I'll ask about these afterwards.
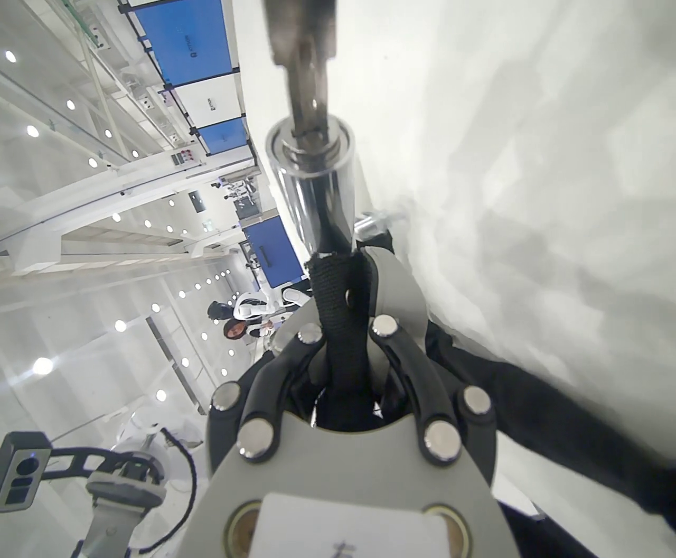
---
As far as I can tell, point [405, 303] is 3.8 inches from the camera.
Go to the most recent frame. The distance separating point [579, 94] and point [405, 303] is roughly 3.1 inches.
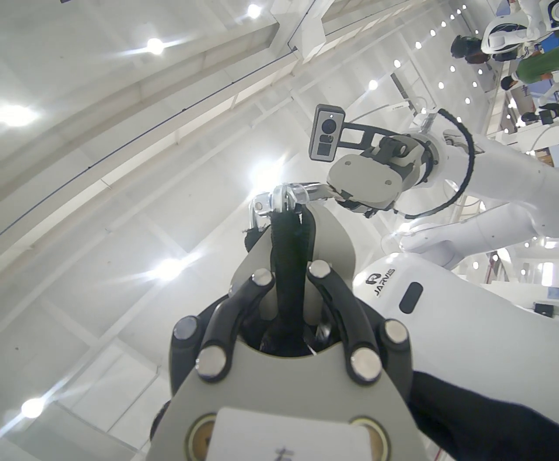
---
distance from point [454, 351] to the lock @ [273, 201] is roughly 15.1 inches
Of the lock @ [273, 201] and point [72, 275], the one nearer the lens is the lock @ [273, 201].
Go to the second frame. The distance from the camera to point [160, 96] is 122.9 inches.
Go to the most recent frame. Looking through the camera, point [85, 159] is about 105.5 inches away.
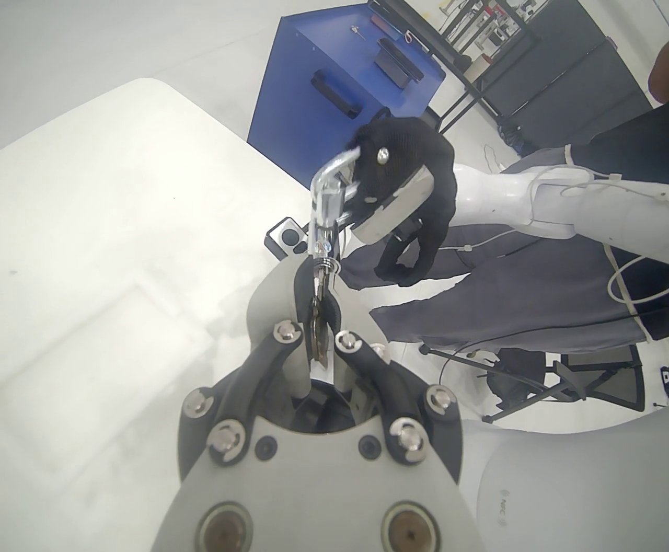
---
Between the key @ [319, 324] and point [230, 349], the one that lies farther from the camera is point [230, 349].
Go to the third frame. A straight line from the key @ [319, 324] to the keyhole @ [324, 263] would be 1.2 inches long.
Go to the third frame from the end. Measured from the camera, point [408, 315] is 3.8 inches away.
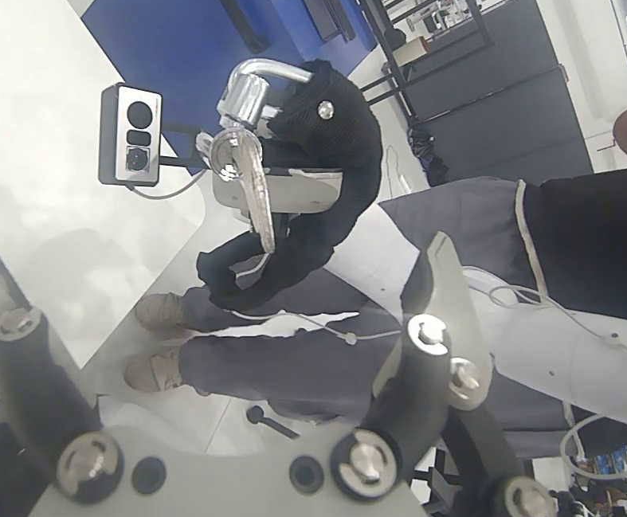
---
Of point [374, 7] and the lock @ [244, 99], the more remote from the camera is point [374, 7].
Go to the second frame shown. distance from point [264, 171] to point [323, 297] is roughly 146.2 inches
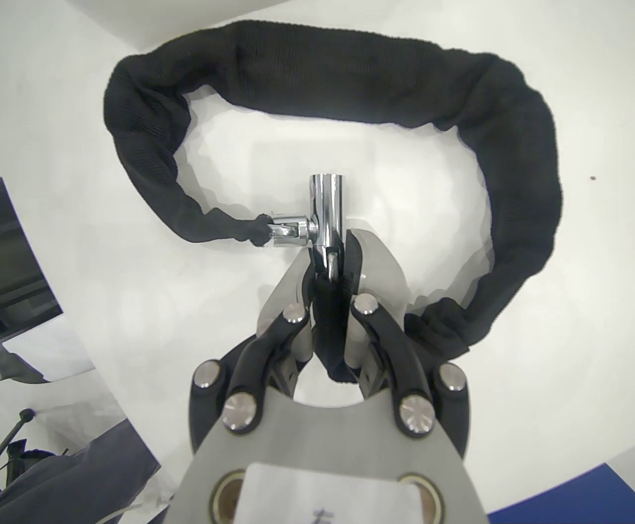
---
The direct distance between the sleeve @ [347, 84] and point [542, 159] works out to 3.8 inches.
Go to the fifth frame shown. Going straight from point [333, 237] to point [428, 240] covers 2.2 inches.
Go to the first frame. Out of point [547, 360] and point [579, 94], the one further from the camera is point [547, 360].
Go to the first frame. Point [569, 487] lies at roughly 4.5 inches from the camera.
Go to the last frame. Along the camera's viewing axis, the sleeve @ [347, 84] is 4.1 inches out.
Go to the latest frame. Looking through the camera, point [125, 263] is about 5.1 inches away.
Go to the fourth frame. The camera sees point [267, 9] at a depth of 22.6 inches.
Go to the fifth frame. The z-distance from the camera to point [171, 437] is 5.8 inches.
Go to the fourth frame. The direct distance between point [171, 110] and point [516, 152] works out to 168.9 inches.
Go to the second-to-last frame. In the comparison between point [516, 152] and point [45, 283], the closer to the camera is point [45, 283].
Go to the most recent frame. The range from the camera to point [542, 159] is 4.1 inches.
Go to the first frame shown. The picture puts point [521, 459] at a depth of 5.6 inches.
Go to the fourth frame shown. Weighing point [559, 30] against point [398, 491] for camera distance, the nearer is point [398, 491].
